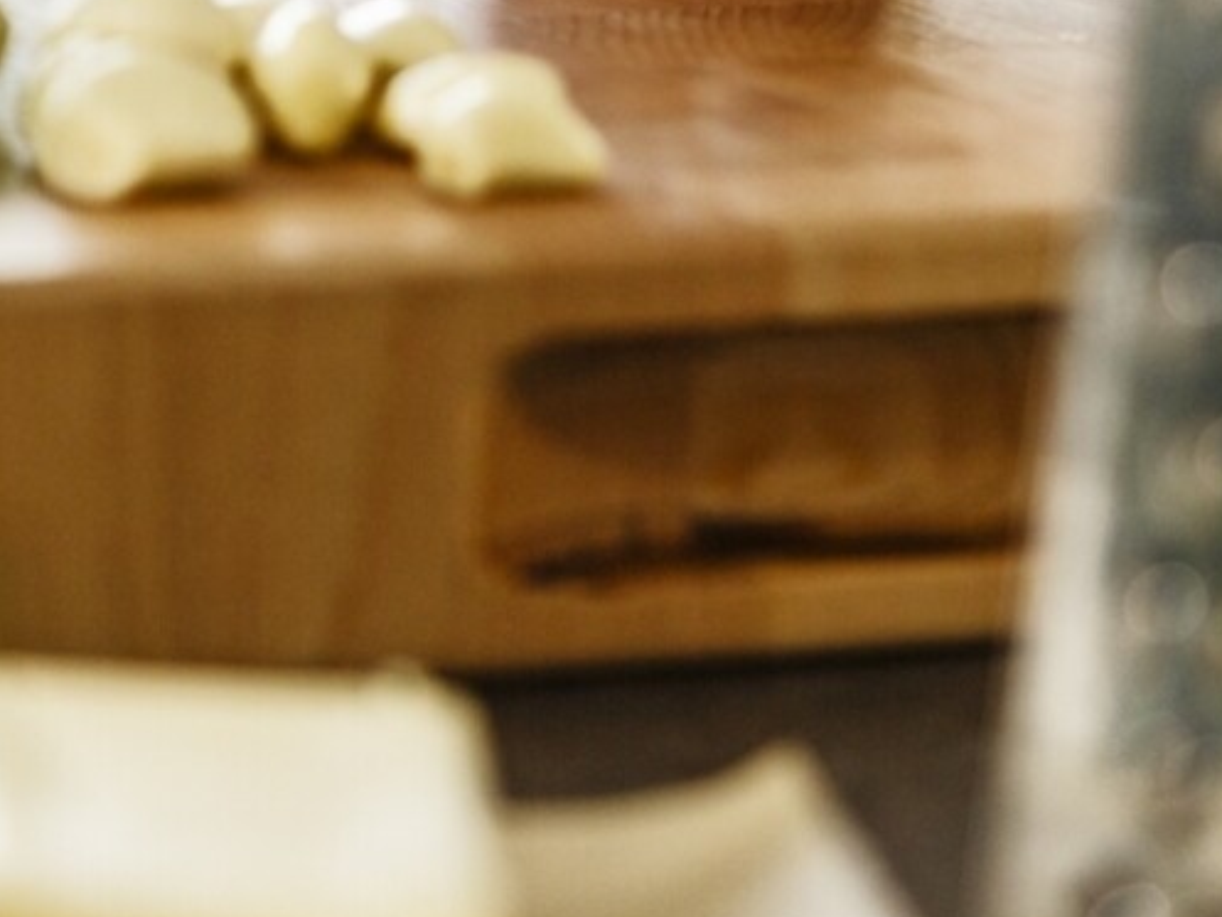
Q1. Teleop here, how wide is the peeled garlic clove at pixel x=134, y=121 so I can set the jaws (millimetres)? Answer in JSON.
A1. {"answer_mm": 20}

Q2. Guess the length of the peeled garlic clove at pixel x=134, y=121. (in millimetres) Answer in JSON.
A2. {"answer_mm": 30}

